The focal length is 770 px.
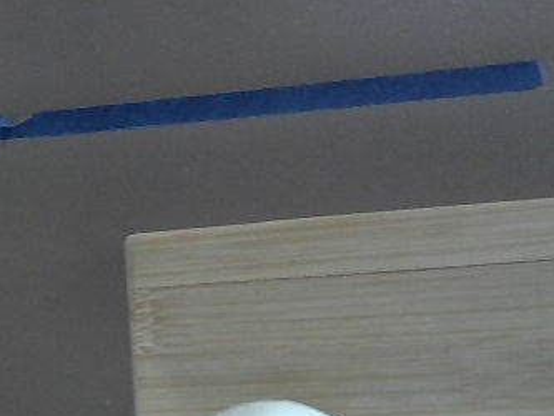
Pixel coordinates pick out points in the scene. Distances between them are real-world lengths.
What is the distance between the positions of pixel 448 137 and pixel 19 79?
16.4cm

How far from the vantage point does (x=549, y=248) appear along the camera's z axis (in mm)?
255

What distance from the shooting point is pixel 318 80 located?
283 mm

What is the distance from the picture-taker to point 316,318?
10.24 inches

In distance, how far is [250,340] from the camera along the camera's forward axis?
0.858 feet

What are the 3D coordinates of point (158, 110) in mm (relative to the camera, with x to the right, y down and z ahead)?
(-45, -37, 288)

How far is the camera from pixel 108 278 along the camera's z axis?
0.933ft

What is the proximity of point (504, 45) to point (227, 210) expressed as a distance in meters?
0.114

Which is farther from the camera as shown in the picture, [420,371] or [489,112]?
[489,112]

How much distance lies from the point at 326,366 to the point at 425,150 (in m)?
0.084

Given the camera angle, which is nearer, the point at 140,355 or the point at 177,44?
the point at 140,355

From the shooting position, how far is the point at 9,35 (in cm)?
29.6

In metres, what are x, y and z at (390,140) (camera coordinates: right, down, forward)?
(0.040, -0.024, 0.279)

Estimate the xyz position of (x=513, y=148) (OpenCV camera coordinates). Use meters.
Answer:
(0.082, -0.021, 0.275)

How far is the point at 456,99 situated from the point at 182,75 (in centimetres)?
10.0

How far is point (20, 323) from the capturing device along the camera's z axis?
287mm

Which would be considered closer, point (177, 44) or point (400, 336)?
point (400, 336)

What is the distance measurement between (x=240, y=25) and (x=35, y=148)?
9.2 centimetres

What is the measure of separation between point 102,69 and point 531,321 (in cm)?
17.7

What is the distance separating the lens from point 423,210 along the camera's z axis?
0.856ft

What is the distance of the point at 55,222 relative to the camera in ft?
0.946
